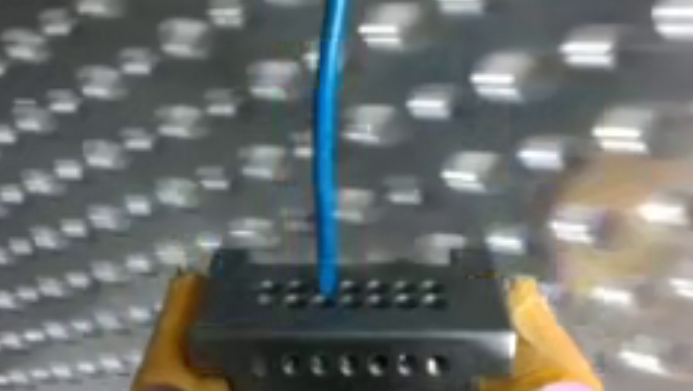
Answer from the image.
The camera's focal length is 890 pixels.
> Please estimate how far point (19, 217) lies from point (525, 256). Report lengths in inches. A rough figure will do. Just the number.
5
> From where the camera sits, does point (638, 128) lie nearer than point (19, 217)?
yes
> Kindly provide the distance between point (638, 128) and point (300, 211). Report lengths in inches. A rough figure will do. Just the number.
3
